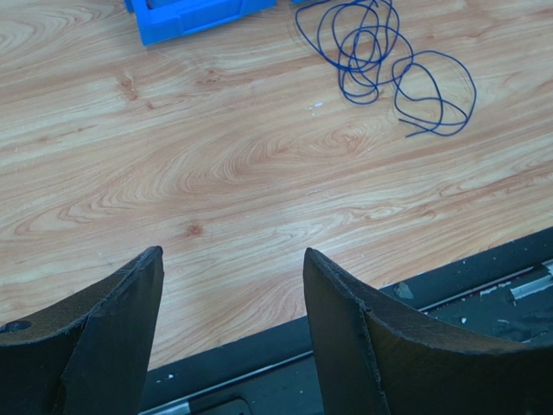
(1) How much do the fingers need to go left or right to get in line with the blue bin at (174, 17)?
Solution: left: 2.4 in
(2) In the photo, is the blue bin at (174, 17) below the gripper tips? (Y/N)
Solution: N
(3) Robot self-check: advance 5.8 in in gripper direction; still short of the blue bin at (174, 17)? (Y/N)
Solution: Y
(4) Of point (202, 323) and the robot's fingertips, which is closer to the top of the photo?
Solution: the robot's fingertips
